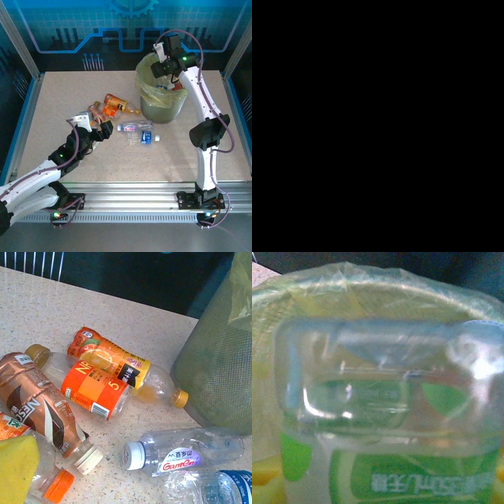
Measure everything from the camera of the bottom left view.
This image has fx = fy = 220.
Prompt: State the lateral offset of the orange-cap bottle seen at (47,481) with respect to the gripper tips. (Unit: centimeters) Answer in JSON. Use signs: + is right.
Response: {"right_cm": -9.9}

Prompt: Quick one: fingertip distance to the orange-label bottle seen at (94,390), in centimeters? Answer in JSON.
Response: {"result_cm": 20.2}

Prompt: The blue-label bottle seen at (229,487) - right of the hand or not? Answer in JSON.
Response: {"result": true}

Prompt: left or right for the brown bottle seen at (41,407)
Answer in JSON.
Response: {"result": "left"}

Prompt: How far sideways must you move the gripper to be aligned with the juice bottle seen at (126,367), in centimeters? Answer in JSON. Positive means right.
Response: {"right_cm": -3.1}

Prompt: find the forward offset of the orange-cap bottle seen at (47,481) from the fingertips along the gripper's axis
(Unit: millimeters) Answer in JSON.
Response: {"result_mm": 74}

